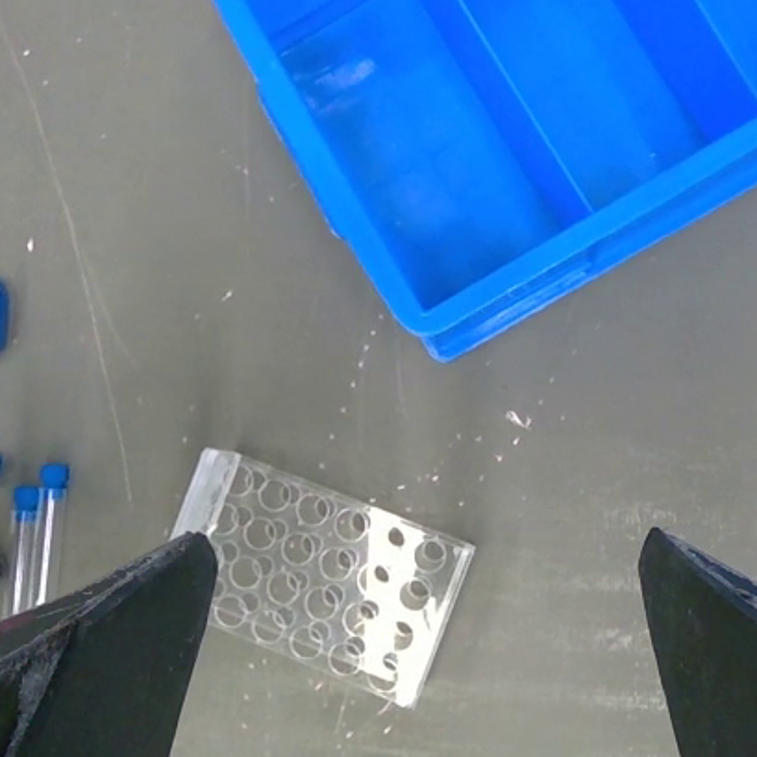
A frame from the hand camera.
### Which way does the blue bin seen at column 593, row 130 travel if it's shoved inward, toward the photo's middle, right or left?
left

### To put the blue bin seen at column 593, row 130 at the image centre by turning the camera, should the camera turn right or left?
right

